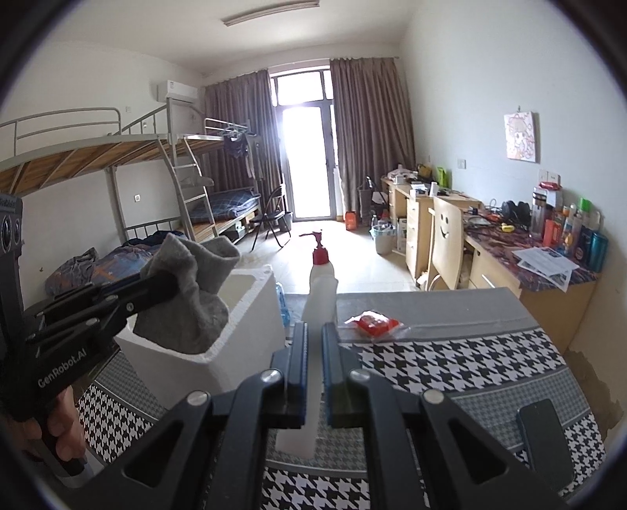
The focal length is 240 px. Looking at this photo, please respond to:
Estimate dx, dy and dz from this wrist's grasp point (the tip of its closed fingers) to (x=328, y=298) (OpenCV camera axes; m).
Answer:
(0.008, -0.017, 0.017)

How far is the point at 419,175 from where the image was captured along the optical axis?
257.8 centimetres

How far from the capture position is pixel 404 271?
7.186 feet

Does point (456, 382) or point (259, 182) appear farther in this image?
point (259, 182)

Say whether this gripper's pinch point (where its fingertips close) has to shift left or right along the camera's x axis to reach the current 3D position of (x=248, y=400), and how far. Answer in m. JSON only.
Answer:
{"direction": "left", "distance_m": 0.022}

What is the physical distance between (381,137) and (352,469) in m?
3.831

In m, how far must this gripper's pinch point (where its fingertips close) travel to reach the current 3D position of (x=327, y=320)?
0.009

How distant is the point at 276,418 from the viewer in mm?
64

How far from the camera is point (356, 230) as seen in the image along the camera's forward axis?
3.431 m

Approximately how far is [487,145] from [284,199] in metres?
2.876

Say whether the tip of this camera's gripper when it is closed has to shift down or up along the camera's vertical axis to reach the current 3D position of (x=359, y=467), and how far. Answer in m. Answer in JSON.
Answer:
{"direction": "down", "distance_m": 0.196}

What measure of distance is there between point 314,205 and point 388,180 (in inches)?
56.93

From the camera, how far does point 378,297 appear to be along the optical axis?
1.730 feet

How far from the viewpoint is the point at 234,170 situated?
3.655 meters

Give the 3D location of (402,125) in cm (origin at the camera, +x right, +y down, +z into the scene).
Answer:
(133.8, -215.5, 302.5)

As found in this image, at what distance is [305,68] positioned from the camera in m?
2.863

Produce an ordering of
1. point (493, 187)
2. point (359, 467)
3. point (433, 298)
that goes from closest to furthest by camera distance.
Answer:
1. point (359, 467)
2. point (433, 298)
3. point (493, 187)

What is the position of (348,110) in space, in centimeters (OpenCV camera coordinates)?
(51.9, -237.6, 306.9)

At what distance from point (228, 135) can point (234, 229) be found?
126.5cm

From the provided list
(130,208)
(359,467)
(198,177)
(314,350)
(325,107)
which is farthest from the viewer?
(325,107)

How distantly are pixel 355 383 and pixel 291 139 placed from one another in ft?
13.290

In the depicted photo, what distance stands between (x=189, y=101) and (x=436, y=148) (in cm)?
357.5

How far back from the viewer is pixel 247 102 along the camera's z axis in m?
3.130

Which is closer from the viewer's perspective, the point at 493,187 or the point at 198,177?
the point at 493,187

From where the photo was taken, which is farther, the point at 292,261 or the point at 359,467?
the point at 292,261

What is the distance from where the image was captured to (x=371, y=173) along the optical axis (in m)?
3.433

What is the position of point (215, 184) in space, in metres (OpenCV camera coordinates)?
(-1.729, -1.457, 3.789)
